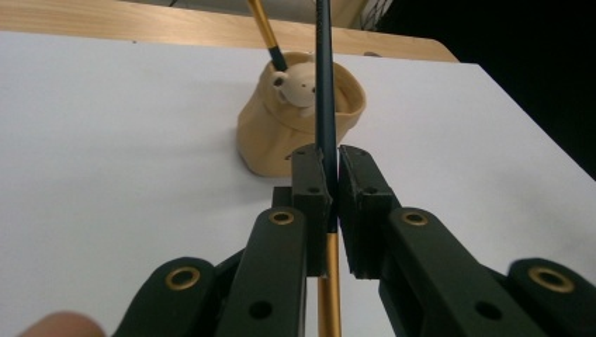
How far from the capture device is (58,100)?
0.721ft

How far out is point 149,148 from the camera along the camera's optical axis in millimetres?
225

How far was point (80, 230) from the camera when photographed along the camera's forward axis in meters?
0.176

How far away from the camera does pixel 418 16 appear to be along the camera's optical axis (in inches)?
54.51

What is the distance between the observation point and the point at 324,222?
79mm

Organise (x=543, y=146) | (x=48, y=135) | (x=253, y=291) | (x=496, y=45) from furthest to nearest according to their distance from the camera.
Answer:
(x=496, y=45), (x=543, y=146), (x=48, y=135), (x=253, y=291)

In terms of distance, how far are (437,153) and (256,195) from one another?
238 mm

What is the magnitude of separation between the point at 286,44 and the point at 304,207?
15.14 inches

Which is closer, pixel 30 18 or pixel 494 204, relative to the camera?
pixel 30 18

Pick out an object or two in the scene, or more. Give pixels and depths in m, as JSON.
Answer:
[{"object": "pencil", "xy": [325, 84], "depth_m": 0.124}, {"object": "cup", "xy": [281, 138], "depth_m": 0.210}]

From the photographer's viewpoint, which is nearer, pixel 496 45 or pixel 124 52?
pixel 124 52

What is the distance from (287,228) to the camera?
0.230 ft

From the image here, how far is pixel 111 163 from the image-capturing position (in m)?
0.207

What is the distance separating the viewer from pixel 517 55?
108.6 cm

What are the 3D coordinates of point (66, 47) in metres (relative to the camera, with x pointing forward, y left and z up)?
(0.251, 0.192, 0.101)

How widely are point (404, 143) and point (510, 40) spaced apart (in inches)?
42.67

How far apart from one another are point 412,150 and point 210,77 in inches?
9.06

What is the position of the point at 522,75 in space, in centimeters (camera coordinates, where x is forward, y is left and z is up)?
(108.3, -80.4, 33.5)
